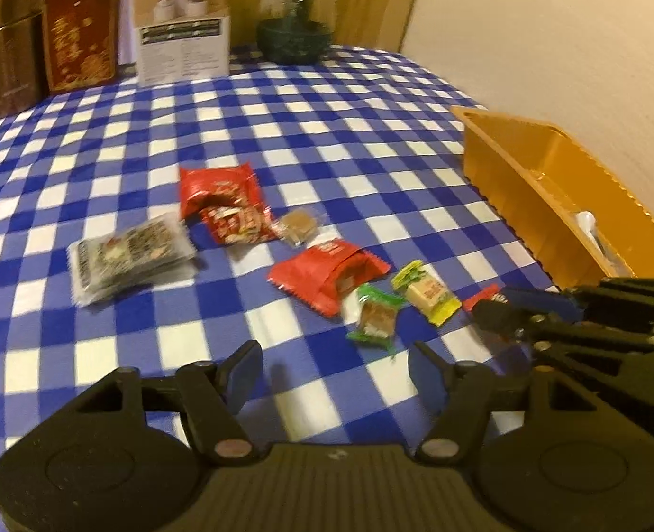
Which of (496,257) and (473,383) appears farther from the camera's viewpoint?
(496,257)

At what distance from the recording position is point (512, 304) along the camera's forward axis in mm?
174

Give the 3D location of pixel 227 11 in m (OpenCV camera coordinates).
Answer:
(-0.135, -0.336, 0.367)

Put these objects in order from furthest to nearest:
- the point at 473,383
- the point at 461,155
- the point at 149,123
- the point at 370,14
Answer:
the point at 370,14
the point at 461,155
the point at 149,123
the point at 473,383

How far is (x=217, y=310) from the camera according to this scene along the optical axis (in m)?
0.207

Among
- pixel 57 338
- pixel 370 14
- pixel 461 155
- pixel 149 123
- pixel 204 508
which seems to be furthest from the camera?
pixel 370 14

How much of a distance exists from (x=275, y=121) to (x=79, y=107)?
277mm

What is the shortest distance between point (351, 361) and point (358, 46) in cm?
67.8

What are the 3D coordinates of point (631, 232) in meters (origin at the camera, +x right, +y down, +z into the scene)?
(0.359, -0.037, 0.300)

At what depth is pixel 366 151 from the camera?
0.352 metres

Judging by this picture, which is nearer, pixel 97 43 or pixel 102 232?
pixel 102 232

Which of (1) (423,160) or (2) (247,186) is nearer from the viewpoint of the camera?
(2) (247,186)

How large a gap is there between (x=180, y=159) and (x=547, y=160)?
0.447 meters

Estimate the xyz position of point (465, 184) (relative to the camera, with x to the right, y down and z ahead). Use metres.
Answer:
(0.144, -0.085, 0.344)

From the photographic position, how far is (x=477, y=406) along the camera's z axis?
0.073 m

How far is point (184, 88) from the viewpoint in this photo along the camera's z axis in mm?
400

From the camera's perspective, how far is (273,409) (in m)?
0.171

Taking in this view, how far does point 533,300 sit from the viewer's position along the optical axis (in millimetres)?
173

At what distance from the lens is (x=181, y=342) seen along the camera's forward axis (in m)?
0.187

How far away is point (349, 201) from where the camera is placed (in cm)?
29.2

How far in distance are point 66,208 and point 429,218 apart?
31.5cm

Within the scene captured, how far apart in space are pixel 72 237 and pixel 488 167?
365 mm

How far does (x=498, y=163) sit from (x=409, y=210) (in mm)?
96
